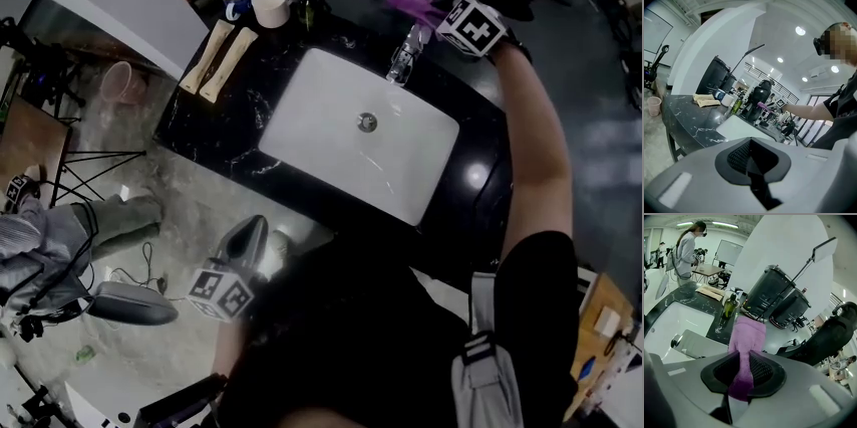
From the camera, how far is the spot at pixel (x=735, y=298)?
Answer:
27.4 cm
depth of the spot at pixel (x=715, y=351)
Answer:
23.2 cm
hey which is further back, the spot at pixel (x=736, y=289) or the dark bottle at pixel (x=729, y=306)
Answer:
The spot at pixel (x=736, y=289)
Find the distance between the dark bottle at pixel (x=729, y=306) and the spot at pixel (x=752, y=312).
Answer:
98.8 cm
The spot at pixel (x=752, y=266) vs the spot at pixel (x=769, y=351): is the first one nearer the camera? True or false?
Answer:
True
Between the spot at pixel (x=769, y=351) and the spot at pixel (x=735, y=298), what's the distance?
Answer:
114.7 cm
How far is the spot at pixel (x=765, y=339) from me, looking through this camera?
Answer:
124.8 cm
